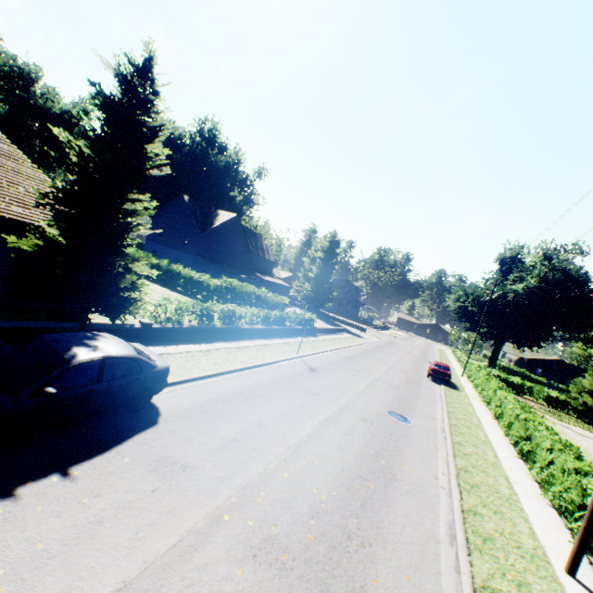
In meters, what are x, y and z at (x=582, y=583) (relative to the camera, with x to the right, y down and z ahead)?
(6.45, 6.48, 6.70)

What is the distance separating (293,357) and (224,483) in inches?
474

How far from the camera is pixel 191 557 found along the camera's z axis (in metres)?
4.54

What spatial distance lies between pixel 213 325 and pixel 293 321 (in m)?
11.2

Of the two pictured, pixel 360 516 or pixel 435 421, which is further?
pixel 435 421

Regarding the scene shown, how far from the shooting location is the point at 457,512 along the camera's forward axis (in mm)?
7777

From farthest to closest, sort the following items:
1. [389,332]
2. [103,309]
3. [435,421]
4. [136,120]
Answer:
[389,332]
[435,421]
[103,309]
[136,120]

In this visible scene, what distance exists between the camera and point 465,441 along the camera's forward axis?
13.4 meters

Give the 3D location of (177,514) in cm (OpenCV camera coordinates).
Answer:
(-208, 381, 518)

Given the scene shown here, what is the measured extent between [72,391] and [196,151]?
60.0 meters

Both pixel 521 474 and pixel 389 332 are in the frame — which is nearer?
pixel 521 474

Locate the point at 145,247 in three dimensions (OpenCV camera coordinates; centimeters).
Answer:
(-2238, -723, 4406)

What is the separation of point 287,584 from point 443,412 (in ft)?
51.1

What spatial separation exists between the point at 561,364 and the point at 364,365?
40106 millimetres

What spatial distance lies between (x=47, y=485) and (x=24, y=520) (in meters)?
0.67

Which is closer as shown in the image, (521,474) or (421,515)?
(421,515)

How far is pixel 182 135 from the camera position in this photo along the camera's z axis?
55250 mm

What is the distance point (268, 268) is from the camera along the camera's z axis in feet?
185

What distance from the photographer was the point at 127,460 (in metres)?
6.00

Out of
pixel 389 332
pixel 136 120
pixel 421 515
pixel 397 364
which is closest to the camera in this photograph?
pixel 421 515

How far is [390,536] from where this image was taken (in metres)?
6.34

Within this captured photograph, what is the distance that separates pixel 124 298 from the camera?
38.3 ft

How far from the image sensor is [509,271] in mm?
50000
